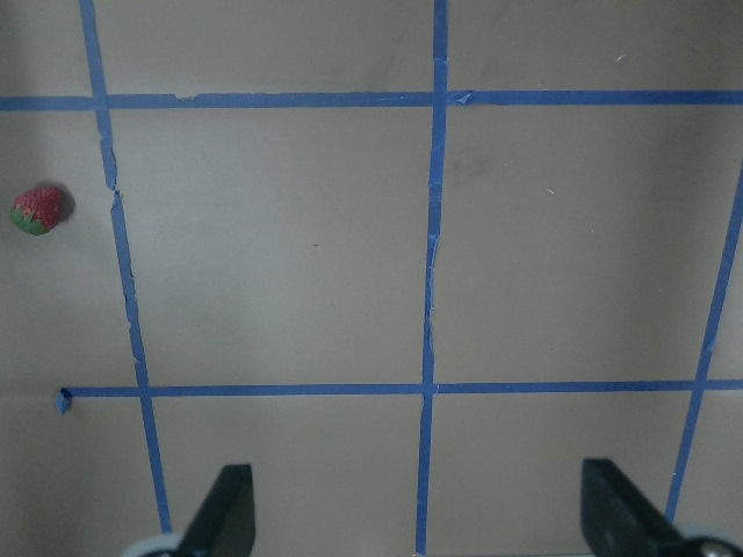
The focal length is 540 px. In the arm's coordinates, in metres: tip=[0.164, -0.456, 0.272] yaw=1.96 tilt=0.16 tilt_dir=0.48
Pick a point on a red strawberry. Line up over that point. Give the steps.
Red strawberry: pixel (35, 211)
Where the gripper would land: (385, 261)
Error right in the picture ≈ -0.249 m
Error up in the picture ≈ 0.051 m
Picture right, in the arm's axes = (cos(yaw), sin(yaw)) = (cos(1.96), sin(1.96)) = (-0.379, 0.925)
Picture up, in the arm's axes = (-sin(yaw), cos(yaw)) = (-0.925, -0.379)
Move = error right × picture right + error up × picture up = -0.249 × (-0.379, 0.925) + 0.051 × (-0.925, -0.379) = (0.047, -0.250) m
New position = tip + move = (0.164, -0.456) + (0.047, -0.250) = (0.211, -0.706) m
Length of the move = √(0.047² + (-0.250)²) = 0.254 m
Already lined up (within 0.02 m)? 0.254 ≥ 0.02, so no
